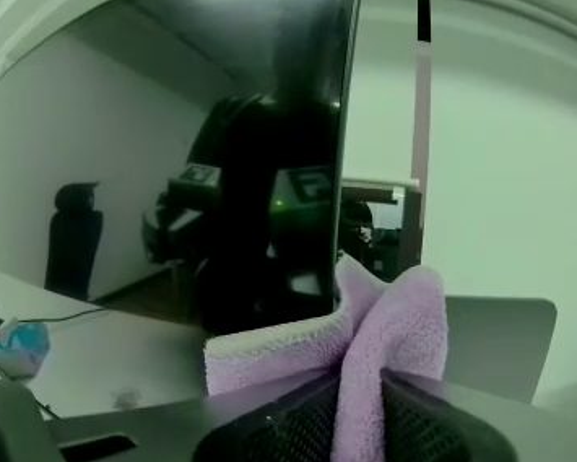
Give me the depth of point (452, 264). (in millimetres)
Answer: 444 millimeters.
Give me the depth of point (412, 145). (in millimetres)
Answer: 477 millimeters.
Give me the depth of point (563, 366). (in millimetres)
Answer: 327 millimeters.
